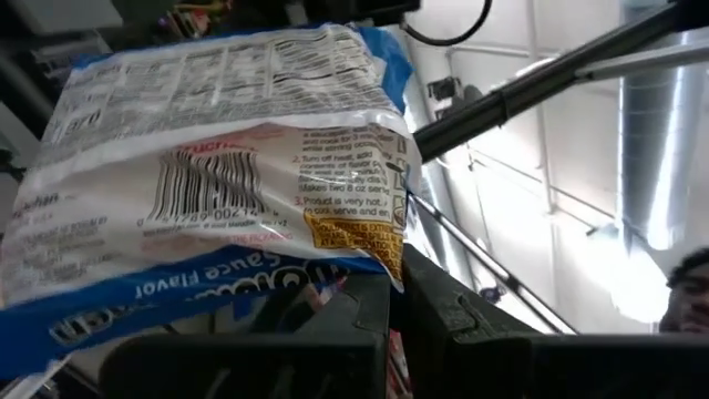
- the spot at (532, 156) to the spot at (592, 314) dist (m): 1.44
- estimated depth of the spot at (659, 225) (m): 1.72
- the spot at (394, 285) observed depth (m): 0.09
